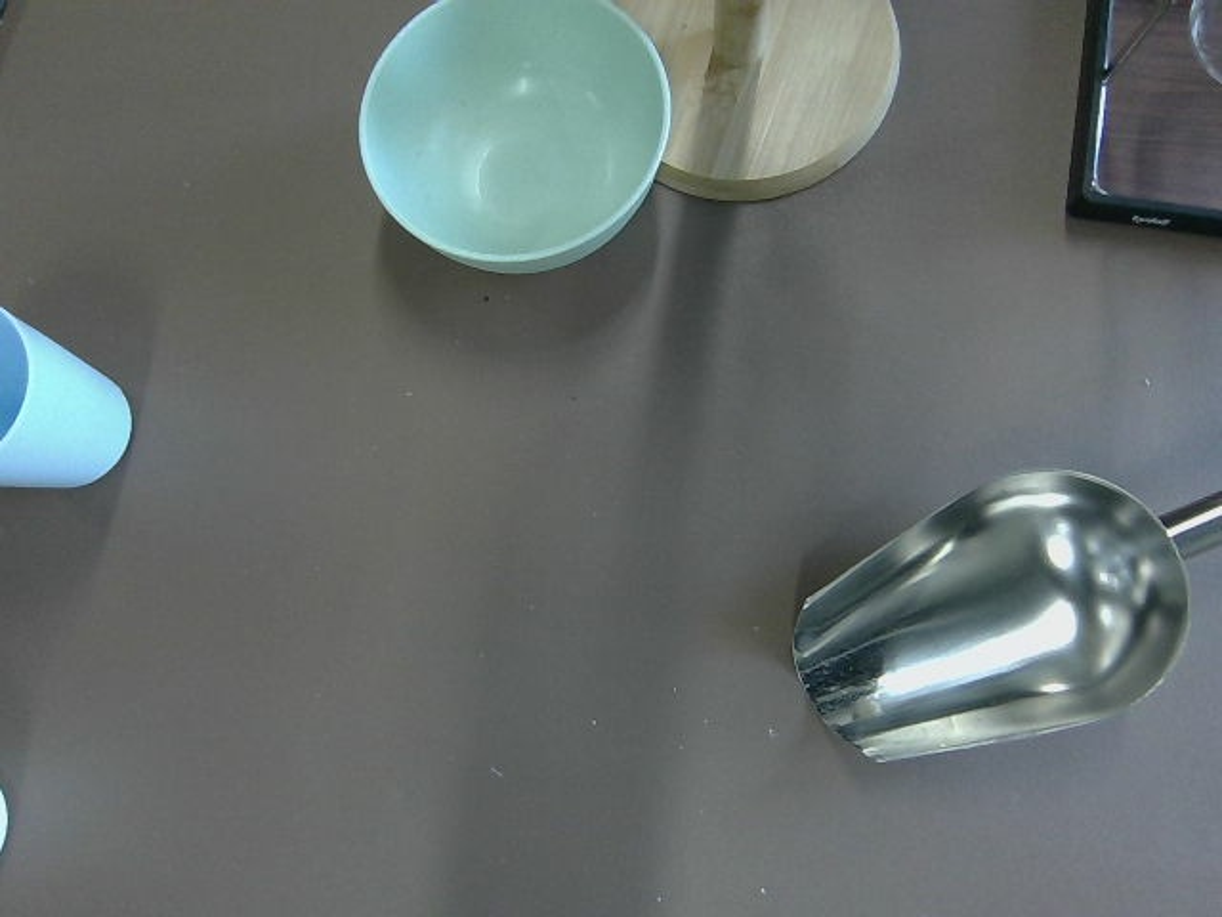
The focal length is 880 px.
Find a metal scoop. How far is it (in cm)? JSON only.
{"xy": [993, 616], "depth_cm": 34.9}
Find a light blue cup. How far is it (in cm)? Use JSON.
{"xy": [48, 409], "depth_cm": 36.1}
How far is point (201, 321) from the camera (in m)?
0.43
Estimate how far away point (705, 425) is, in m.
0.40
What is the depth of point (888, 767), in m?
0.37
